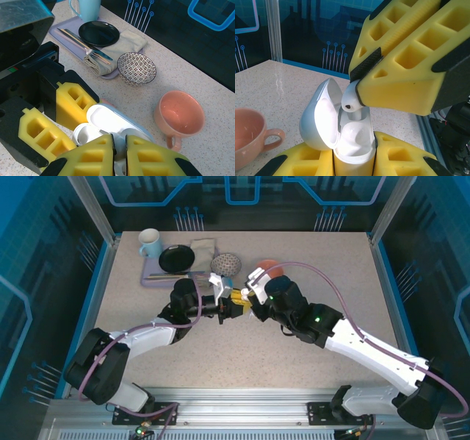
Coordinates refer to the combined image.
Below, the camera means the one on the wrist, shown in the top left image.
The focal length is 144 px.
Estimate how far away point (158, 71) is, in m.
0.508
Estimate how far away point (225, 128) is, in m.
0.431
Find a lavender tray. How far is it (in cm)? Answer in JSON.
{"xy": [70, 47], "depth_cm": 48.7}
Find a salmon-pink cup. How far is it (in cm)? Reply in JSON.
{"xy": [180, 117], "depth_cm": 40.5}
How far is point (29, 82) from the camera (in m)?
0.113
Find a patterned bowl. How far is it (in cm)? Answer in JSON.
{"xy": [136, 68], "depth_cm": 46.8}
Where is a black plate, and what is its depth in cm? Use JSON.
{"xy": [99, 33], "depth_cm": 53.2}
